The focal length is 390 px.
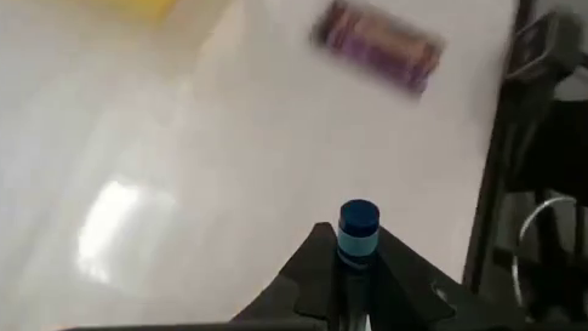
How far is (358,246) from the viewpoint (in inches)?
3.32

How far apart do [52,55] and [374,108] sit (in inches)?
8.01

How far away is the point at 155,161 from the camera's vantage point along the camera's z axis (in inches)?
9.12

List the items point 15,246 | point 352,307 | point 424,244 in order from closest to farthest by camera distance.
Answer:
point 352,307 < point 15,246 < point 424,244

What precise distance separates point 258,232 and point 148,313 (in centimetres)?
7.1

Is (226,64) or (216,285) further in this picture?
(226,64)

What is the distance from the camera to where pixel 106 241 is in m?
0.21

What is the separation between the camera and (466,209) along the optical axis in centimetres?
26.4

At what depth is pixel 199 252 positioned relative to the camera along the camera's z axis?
8.64 inches

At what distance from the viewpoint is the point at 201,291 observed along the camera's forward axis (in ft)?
0.70

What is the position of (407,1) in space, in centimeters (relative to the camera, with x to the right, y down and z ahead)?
(9.3, -13.3, 31.9)

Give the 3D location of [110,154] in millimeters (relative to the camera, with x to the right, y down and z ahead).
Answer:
(-103, -6, 228)

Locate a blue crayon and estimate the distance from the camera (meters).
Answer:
[354, 229], 0.083 meters

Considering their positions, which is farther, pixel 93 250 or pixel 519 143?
pixel 519 143

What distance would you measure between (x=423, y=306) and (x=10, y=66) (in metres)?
0.26

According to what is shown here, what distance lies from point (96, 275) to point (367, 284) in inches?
6.73

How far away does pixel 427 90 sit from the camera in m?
0.29

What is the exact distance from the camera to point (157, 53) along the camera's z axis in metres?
0.26
